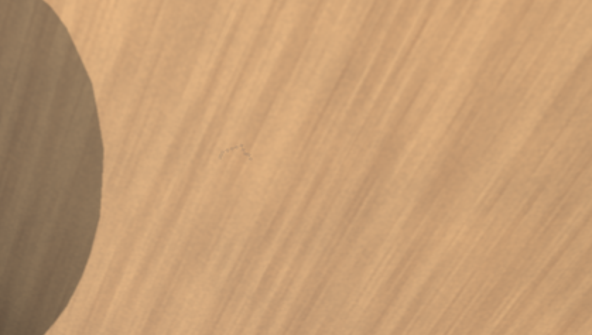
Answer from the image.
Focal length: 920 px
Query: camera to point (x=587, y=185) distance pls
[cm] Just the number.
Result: 12.6
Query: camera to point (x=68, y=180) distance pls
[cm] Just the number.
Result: 12.4
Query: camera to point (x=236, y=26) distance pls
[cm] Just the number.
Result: 11.2
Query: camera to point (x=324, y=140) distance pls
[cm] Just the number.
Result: 12.1
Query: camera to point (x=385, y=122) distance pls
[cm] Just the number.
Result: 12.0
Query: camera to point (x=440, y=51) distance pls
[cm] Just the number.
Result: 11.5
